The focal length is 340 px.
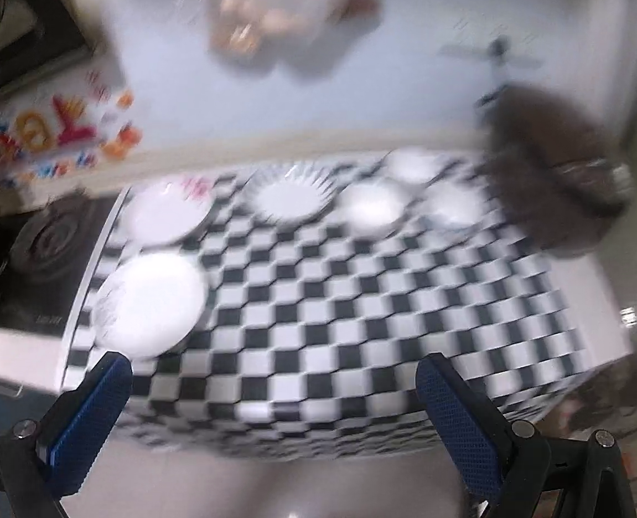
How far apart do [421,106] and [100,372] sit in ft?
2.383

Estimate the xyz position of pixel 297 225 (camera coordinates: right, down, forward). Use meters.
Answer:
(-0.036, -0.059, 0.592)

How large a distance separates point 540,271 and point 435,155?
346 mm

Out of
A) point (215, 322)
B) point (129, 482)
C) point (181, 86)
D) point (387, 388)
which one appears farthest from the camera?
point (129, 482)

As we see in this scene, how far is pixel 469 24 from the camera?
1.607 ft

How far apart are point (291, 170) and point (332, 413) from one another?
0.469 meters

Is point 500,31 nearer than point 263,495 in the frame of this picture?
Yes

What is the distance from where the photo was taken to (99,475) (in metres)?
0.853

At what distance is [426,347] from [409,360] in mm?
33

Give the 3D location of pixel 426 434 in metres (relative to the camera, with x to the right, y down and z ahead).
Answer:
(0.188, 0.290, 0.498)

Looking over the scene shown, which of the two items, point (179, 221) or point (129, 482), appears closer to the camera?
point (179, 221)

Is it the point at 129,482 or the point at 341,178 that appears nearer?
the point at 341,178

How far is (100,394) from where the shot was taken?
85mm

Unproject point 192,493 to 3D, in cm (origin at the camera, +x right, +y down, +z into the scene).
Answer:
(-38.3, 76.7, 85.6)

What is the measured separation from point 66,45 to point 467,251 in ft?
2.578

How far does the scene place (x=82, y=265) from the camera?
1.773 feet

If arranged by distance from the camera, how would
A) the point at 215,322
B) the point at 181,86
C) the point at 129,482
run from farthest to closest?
the point at 129,482, the point at 181,86, the point at 215,322

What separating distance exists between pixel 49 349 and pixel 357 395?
510 mm

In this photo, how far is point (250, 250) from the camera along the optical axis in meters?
0.562

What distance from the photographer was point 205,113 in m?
0.634

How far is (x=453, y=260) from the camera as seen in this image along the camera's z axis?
52.8 centimetres

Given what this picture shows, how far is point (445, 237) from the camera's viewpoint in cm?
54.7

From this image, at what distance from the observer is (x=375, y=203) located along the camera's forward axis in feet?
1.804
